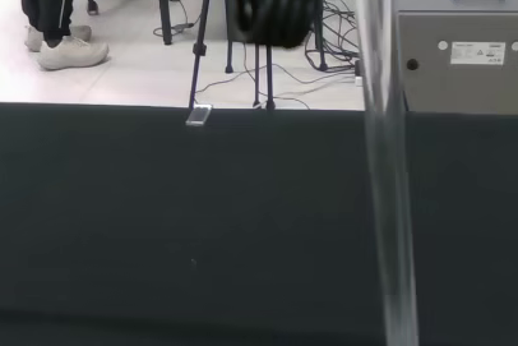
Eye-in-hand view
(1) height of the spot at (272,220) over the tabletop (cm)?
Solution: Approximately 0.0 cm.
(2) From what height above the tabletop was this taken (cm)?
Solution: Approximately 33.0 cm.
